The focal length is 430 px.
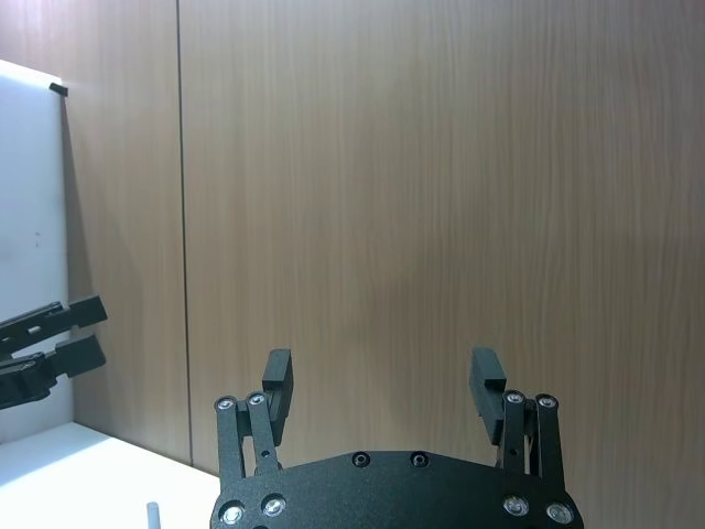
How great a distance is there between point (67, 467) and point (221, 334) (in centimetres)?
33.4

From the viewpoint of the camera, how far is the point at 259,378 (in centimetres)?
61.6

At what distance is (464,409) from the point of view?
46.6 centimetres

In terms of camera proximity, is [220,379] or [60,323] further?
[220,379]

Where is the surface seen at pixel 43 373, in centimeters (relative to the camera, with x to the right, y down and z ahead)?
(-15.9, 5.5, 21.9)

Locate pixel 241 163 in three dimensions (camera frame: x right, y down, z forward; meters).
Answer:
(-0.158, -0.141, 0.607)

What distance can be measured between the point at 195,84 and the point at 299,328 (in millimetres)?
397

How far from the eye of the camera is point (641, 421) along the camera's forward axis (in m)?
0.38

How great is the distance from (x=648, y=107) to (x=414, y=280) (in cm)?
26.7

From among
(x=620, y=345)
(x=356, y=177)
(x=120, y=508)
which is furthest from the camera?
(x=120, y=508)

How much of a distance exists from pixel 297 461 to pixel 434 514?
0.54m

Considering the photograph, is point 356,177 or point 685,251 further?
point 356,177

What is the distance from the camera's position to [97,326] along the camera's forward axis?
0.83 m

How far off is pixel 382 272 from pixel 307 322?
5.10 inches

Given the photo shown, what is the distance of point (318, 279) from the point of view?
0.55 m

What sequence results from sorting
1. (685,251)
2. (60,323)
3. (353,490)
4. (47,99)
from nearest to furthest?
(353,490) < (60,323) < (685,251) < (47,99)

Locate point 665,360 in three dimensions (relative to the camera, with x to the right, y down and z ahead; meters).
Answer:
(0.269, 0.083, 0.370)

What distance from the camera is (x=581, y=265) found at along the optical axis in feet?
1.31

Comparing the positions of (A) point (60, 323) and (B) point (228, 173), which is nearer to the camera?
(A) point (60, 323)

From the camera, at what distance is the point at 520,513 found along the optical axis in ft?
0.34

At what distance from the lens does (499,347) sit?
17.47 inches

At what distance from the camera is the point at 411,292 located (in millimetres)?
490

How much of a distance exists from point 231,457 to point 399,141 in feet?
1.34
